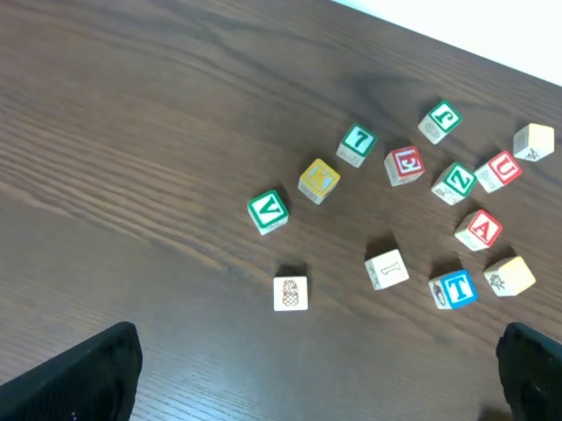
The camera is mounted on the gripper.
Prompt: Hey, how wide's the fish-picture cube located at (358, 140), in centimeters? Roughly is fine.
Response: 3 cm

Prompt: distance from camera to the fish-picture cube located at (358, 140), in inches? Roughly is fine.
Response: 16 in

